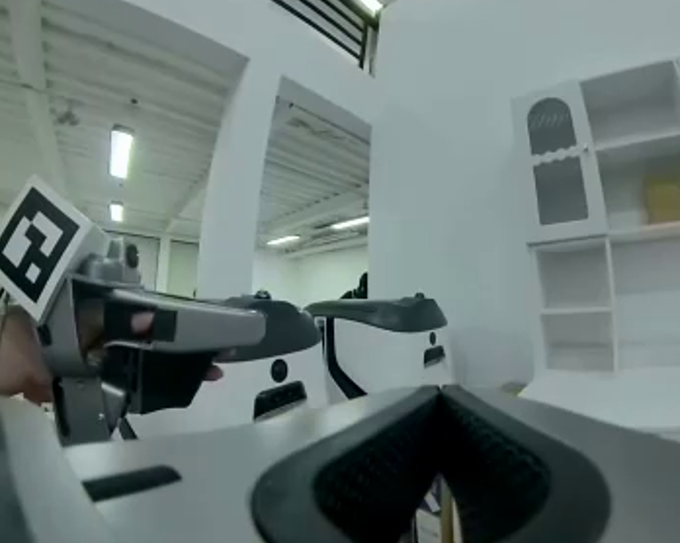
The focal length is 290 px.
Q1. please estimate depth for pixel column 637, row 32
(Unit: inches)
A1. 25 inches

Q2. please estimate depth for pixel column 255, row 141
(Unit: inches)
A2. 60 inches

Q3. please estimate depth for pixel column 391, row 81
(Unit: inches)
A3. 77 inches

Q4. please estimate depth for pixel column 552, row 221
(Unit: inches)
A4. 33 inches

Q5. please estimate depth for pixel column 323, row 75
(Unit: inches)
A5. 72 inches

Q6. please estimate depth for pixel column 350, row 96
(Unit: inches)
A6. 78 inches

